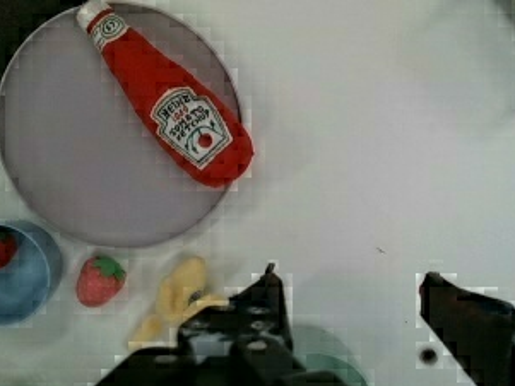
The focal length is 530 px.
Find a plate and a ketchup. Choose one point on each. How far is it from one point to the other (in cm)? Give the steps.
Plate: at (69, 171), depth ≈ 54.0 cm
Ketchup: at (173, 106), depth ≈ 49.6 cm
Gap in the image plane ≈ 12.8 cm
Depth gap = 54.0 − 49.6 = 4.4 cm
Straight-line distance = √(gap in the image plane² + depth gap²) = √(12.8² + 4.4²) = 13.5 cm
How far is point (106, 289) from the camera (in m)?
0.52
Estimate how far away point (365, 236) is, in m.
0.56
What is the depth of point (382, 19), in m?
0.56
